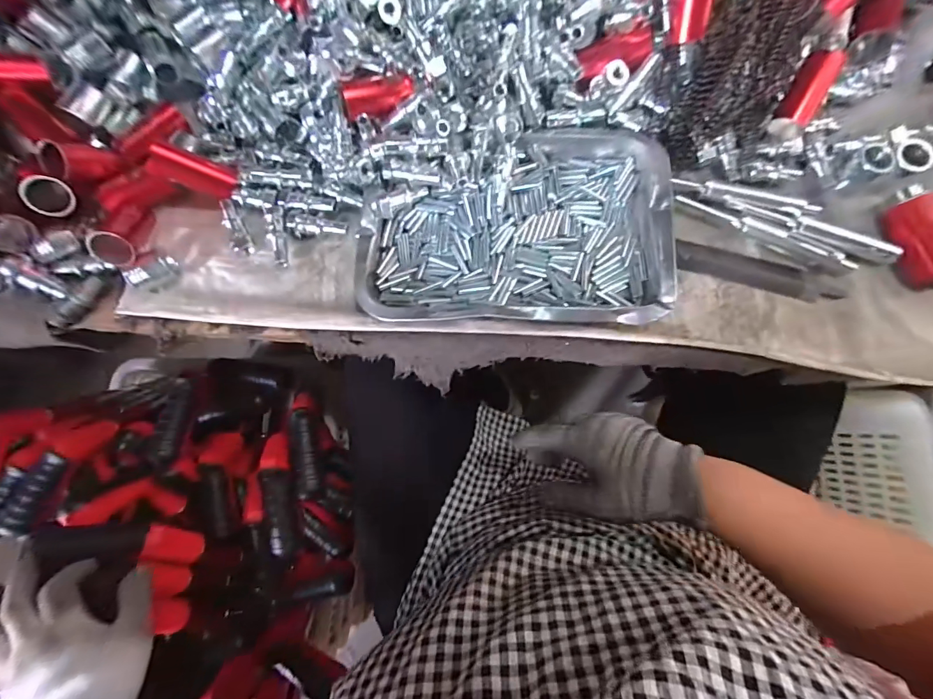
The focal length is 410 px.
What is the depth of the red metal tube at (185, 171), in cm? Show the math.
Endpoints: (148, 154), (234, 189)
Real span ≈ 7.9 cm
Span in the image = sqrt((234 - 148)^2 + (189 - 154)^2) = 93 px
Depth = focal length * real span / span in the image = 410 * 7.9 / 93 = 34.8 cm
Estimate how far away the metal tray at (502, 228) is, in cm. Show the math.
Endpoints: (359, 228), (673, 228)
Real span ≈ 27.1 cm
Span in the image = 673 - 359 = 314 px
Depth = focal length * real span / span in the image = 410 * 27.1 / 314 = 35.4 cm
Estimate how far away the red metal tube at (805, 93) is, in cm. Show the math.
Endpoints: (832, 50), (788, 125)
Real span ≈ 7.5 cm
Span in the image = sqrt((832 - 788)^2 + (125 - 50)^2) = 87 px
Depth = focal length * real span / span in the image = 410 * 7.5 / 87 = 35.3 cm
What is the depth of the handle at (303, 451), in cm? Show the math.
Endpoints: (300, 392), (309, 499)
Real span ≈ 13.0 cm
Span in the image = sqrt((309 - 300)^2 + (499 - 392)^2) = 107 px
Depth = focal length * real span / span in the image = 410 * 13.0 / 107 = 49.8 cm
